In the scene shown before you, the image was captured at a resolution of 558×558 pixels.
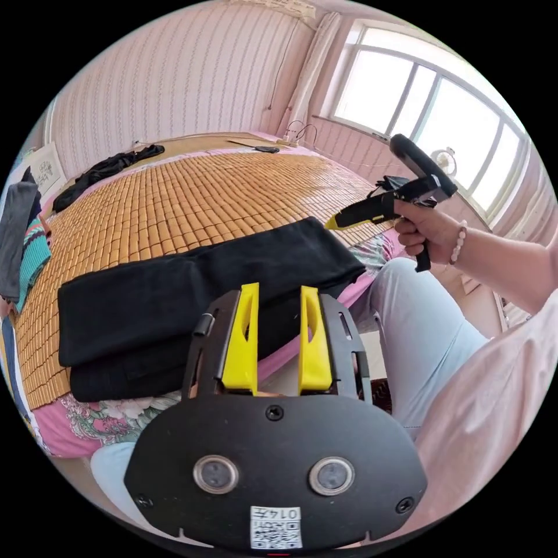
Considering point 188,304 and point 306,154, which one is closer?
point 188,304

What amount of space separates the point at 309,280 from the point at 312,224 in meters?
0.177

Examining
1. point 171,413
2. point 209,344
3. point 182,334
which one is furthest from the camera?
point 182,334

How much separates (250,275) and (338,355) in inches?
8.69

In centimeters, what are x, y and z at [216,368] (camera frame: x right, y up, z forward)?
(-2.8, -3.7, 6.4)

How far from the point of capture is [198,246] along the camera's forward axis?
310 mm

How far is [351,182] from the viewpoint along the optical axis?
85.1 cm

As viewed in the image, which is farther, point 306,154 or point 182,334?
point 306,154

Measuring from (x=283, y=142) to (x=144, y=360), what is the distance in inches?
68.61

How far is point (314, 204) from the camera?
524 millimetres

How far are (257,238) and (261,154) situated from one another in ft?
2.867

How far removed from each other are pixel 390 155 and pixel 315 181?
130.9 cm

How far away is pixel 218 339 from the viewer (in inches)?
3.03

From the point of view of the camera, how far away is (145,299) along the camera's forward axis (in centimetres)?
20.5

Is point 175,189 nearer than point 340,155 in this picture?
Yes

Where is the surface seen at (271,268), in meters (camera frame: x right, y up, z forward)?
(-0.016, 0.030, 0.287)

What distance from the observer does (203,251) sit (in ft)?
0.941

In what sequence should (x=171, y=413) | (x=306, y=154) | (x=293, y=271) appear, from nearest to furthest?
(x=171, y=413) < (x=293, y=271) < (x=306, y=154)

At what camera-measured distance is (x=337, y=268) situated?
302 millimetres

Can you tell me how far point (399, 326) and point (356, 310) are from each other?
0.215 meters

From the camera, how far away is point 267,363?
9.58 inches

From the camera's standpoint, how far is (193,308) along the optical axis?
22.4cm

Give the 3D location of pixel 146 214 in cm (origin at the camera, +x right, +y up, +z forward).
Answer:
(-37.8, 19.8, 34.4)
